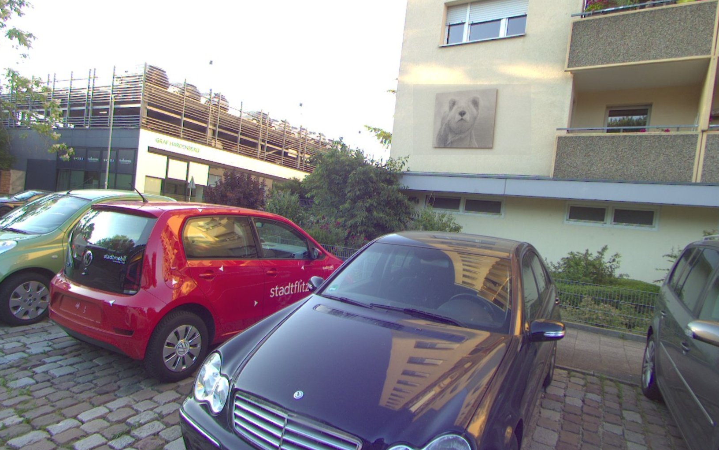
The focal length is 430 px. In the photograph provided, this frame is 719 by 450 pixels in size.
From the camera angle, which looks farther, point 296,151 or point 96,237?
point 296,151

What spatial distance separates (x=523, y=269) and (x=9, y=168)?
3730cm

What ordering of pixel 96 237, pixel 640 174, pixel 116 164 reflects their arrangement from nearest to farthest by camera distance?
pixel 96 237, pixel 640 174, pixel 116 164

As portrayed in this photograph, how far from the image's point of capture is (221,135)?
3920cm

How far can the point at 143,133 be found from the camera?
27416 mm

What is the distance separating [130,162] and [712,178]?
94.3 feet

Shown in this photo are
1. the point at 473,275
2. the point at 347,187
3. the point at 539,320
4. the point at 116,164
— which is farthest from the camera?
the point at 116,164

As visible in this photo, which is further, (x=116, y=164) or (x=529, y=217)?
(x=116, y=164)

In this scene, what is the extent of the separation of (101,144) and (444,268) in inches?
1253

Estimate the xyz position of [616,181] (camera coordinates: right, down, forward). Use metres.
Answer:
(5.84, -0.94, 10.25)

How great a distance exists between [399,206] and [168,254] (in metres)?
9.59

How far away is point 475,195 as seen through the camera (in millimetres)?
12594

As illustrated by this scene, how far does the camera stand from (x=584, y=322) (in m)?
7.37

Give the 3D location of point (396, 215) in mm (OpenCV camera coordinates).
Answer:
(1066, -274, 12907)

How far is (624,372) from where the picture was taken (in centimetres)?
514

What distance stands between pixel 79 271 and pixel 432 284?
3527 mm

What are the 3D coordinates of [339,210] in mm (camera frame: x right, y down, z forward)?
(-601, -412, 13010)

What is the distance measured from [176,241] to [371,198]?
32.8ft

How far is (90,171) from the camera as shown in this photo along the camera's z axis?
29.4m

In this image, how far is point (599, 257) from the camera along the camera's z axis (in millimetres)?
11006

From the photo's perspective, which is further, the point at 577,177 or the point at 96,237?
the point at 577,177

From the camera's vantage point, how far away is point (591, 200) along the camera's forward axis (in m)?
10.5

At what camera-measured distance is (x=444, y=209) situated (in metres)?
13.2
